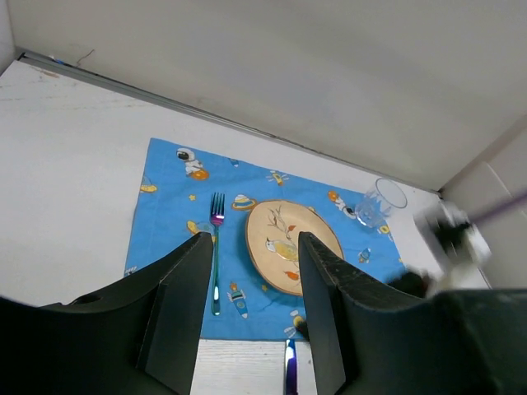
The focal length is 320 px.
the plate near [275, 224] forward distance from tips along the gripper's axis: 0.261 m
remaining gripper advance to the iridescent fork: 0.289 m
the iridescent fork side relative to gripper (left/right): left
